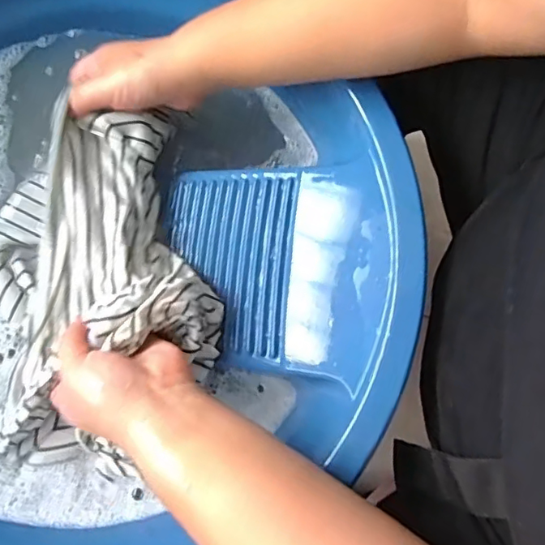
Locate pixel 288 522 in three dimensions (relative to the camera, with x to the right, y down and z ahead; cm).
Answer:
(0.8, 12.3, 29.4)

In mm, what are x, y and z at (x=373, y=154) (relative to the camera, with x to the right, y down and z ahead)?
(73, -88, 391)

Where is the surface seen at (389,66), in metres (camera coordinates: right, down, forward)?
(0.076, -0.136, 0.343)

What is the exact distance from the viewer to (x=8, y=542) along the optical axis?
408 mm

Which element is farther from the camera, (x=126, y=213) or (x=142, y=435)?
(x=126, y=213)

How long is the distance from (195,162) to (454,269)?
22.7 cm

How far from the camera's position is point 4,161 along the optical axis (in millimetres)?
458

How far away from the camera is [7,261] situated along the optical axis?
1.482ft

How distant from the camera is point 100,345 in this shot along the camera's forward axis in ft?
1.180

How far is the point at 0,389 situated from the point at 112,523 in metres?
0.132

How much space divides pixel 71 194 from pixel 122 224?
0.045 metres

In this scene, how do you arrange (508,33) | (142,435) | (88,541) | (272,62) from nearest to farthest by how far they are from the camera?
(508,33) < (142,435) < (272,62) < (88,541)

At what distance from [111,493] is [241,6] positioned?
0.368 metres

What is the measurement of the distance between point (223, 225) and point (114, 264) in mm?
93

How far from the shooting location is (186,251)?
447mm

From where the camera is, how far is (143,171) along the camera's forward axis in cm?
43.3

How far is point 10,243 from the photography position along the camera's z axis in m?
0.454

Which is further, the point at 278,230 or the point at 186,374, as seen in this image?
the point at 278,230

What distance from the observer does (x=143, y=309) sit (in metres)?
0.368

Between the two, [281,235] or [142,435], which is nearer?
[142,435]

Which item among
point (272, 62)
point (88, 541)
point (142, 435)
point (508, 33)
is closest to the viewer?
point (508, 33)

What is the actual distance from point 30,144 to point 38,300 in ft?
0.489

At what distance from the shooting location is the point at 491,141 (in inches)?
15.92
